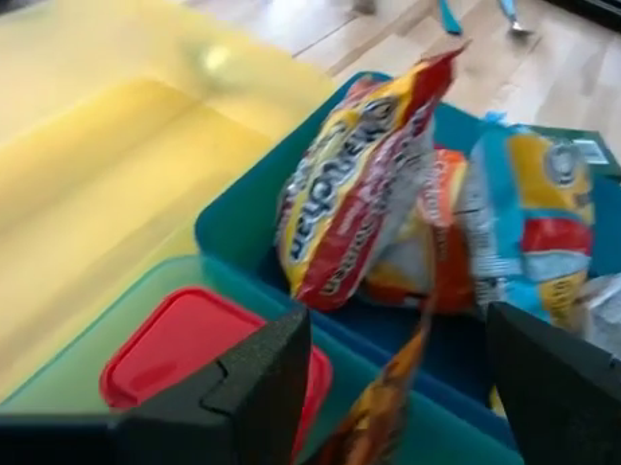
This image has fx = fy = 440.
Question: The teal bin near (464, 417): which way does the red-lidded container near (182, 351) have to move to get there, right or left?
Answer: right

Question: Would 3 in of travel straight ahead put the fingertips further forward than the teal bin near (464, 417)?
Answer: yes

